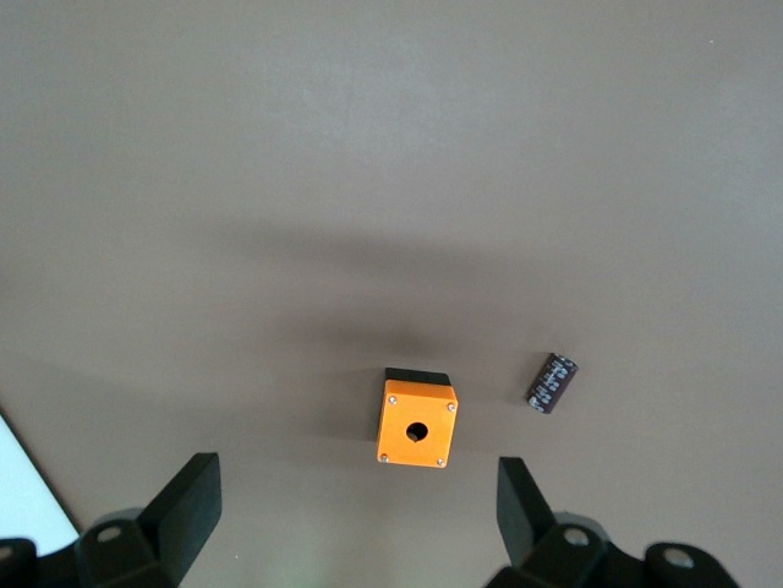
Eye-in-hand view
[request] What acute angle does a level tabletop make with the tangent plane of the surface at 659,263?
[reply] around 0 deg
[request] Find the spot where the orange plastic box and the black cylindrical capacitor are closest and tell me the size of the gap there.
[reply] around 90 mm
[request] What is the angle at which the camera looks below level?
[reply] around 74 deg
